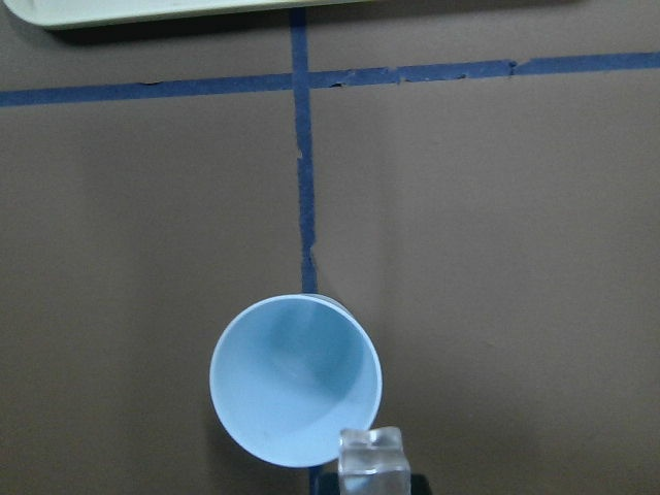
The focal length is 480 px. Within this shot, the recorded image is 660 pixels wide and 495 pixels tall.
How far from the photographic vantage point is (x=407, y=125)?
286mm

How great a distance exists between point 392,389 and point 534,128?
0.585 ft

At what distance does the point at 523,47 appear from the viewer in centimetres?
28.1

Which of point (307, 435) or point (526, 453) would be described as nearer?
point (307, 435)

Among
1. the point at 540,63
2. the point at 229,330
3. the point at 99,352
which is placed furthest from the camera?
the point at 99,352

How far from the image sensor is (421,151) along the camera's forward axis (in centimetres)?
28.6

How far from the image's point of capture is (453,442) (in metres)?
0.290

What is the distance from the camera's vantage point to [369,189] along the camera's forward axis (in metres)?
0.289

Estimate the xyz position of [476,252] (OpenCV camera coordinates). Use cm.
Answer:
(8.7, 0.4, 28.6)

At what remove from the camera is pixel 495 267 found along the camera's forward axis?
0.286m

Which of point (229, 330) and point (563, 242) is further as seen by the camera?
point (563, 242)

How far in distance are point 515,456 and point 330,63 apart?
10.34 inches

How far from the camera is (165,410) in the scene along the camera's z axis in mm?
302

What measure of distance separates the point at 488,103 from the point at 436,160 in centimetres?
4.5

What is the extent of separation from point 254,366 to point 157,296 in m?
0.085

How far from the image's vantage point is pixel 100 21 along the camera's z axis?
0.285 m

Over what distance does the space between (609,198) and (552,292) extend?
6.5 cm

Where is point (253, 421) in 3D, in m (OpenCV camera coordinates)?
(-0.038, 0.084, 0.230)

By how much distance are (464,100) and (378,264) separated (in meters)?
0.110

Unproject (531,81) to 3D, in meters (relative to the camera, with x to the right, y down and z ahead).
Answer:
(0.118, -0.097, 0.281)

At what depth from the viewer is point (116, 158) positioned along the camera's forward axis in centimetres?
29.8

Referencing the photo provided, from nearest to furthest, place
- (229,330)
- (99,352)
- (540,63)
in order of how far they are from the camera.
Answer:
(229,330) < (540,63) < (99,352)

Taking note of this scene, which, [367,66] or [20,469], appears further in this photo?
[20,469]
